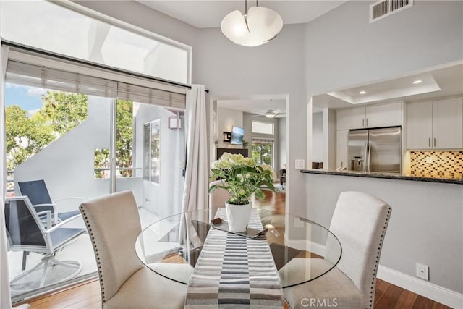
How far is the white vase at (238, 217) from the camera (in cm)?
145.4
